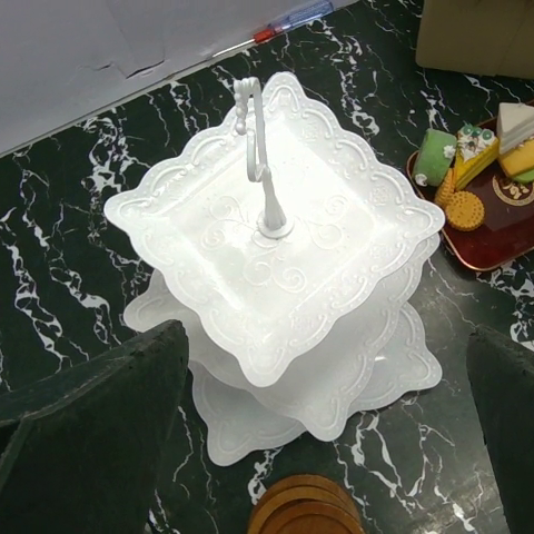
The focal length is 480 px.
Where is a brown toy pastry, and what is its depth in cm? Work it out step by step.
Location: (464, 208)
Edges: (465, 191), (465, 230)
Apparent span = 230 - 191 = 39 px
Actual span ≈ 4.7 cm
Distance = focal length × actual span / apparent span = 480 × 4.7 / 39 = 57.8 cm
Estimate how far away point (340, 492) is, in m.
0.464
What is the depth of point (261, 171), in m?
0.221
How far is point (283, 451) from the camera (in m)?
0.488
